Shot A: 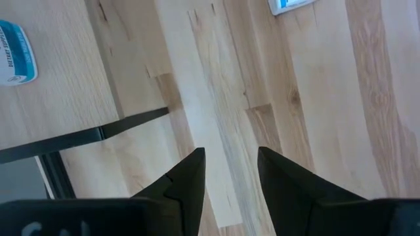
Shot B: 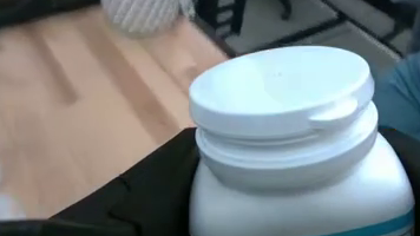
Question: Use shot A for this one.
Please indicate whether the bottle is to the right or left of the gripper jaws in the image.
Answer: left

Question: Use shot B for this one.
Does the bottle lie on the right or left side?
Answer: right

